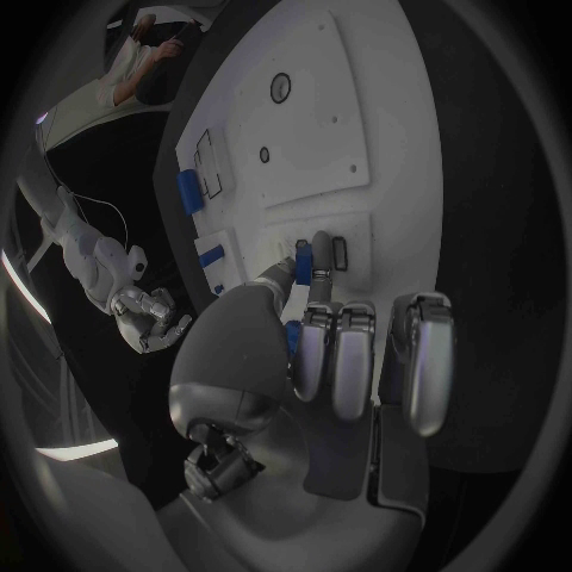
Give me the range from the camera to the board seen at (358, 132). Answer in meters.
0.078m
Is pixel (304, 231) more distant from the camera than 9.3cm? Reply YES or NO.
YES
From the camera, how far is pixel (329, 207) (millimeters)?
121mm
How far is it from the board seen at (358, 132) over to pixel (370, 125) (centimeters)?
1.2cm
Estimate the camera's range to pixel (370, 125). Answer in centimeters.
7.7cm
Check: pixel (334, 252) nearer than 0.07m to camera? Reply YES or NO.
NO
